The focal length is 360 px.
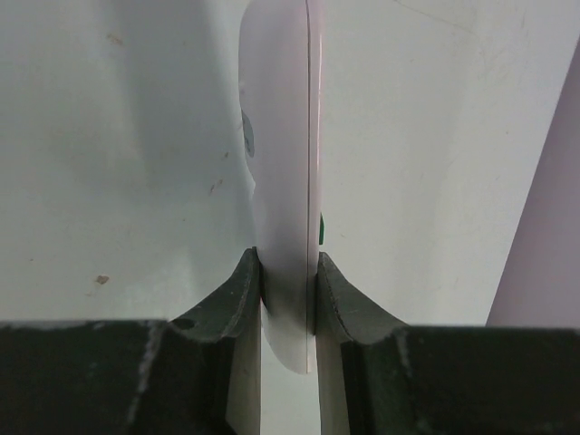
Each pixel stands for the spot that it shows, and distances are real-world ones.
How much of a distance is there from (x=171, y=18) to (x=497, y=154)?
370mm

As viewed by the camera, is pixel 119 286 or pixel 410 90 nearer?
pixel 119 286

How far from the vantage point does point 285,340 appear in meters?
0.128

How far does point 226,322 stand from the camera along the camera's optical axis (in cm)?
7.8

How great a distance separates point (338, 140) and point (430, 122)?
10.4 centimetres

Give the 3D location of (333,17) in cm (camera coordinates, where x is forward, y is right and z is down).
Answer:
(18.8, 2.1, -10.8)

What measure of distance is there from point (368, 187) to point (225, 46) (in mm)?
142

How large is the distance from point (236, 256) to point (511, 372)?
0.512 ft

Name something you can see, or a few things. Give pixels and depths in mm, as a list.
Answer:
- remote control [281,172]: 103 mm

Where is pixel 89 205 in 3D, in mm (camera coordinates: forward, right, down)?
(128, -74, -5)

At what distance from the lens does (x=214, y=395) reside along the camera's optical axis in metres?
0.060

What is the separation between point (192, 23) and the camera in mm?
135

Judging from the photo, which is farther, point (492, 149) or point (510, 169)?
point (510, 169)

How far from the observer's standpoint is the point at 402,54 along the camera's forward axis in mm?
234

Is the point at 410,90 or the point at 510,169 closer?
the point at 410,90

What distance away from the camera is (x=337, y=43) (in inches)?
7.68

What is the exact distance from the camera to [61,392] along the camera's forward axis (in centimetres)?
3.1

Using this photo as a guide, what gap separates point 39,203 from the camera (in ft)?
0.385
